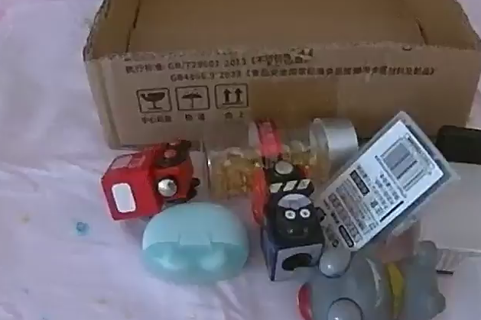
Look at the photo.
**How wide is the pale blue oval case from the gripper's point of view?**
around 58 mm

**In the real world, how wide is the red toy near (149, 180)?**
around 52 mm

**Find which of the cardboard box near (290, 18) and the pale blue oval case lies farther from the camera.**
the cardboard box

